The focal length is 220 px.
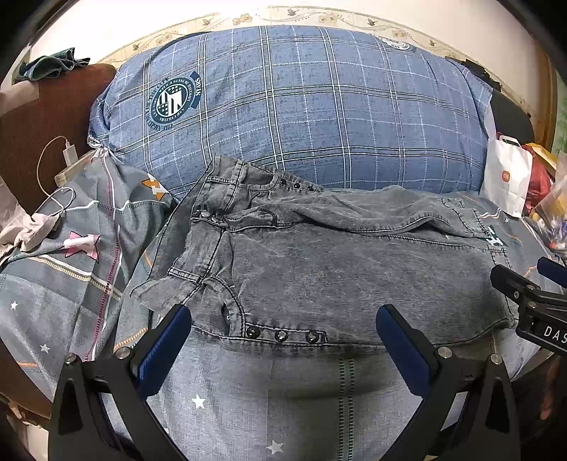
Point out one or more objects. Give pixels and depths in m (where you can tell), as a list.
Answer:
- big blue plaid pillow [301, 114]: 0.432 m
- brown headboard [46, 117]
- charger cable [38, 170]
- grey starred bedsheet [71, 283]

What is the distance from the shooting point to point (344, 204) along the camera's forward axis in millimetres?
400

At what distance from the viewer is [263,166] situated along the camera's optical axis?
1.524 ft

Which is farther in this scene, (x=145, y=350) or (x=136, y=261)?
(x=136, y=261)

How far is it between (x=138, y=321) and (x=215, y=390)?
15.9 centimetres

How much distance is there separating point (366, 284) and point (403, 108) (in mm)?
478

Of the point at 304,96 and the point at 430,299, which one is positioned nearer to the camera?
the point at 430,299

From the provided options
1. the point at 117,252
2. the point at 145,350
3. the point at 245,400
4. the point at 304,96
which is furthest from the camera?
the point at 304,96

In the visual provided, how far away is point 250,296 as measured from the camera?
251mm

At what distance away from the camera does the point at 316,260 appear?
30.5 cm

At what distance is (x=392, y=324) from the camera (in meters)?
0.092

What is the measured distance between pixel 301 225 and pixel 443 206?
0.343 meters

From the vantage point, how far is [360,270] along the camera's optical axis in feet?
0.939

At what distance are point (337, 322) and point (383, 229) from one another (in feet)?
0.603

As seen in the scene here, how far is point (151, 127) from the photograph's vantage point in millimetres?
436

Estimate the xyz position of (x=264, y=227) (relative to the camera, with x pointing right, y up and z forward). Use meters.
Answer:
(-0.028, 0.026, 0.361)

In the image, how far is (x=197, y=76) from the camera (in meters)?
0.383

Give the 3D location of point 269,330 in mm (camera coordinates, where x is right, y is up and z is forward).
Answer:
(-13, -95, 224)
